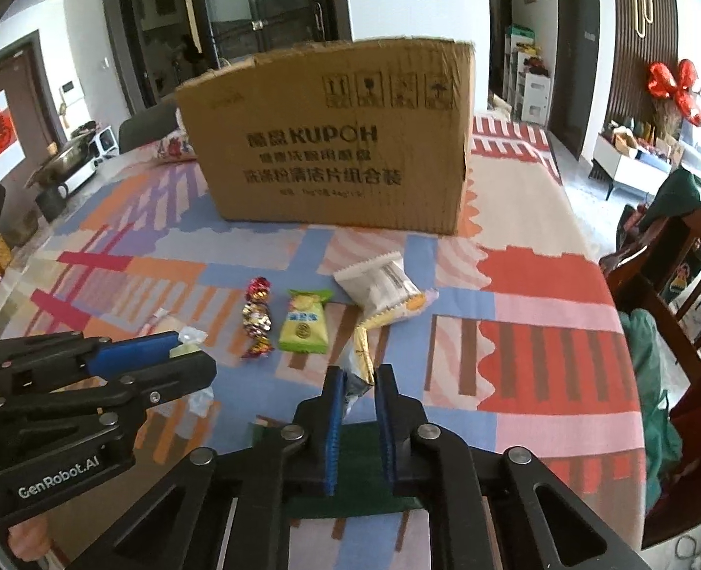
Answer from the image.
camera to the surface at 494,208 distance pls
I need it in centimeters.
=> The surface at 494,208 sits about 26 centimeters away.
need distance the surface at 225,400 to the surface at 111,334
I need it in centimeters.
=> My estimate is 15 centimeters.
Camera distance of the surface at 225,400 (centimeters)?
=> I'd estimate 16 centimeters.
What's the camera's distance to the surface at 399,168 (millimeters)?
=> Around 199 millimeters.
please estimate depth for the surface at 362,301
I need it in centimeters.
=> Looks like 18 centimeters.
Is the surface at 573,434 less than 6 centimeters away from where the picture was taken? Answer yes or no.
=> No
